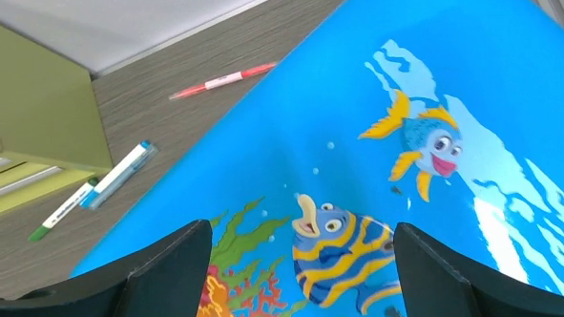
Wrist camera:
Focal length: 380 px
For an arm entering from the left edge of the camera's view, which of the blue-capped marker at (117, 173) or the red pen at (224, 80) is first in line?
1) the red pen
2) the blue-capped marker
Answer: 2
If the red pen at (224, 80) were moved across to the opposite side of the gripper, which way would it go in the image, left or right?
1) left
2) right
Answer: 2
As the wrist camera sees it, which direction, left or right, takes the gripper away from contact with the blue-capped marker at (117, 173)?
1) left
2) right
Answer: 2
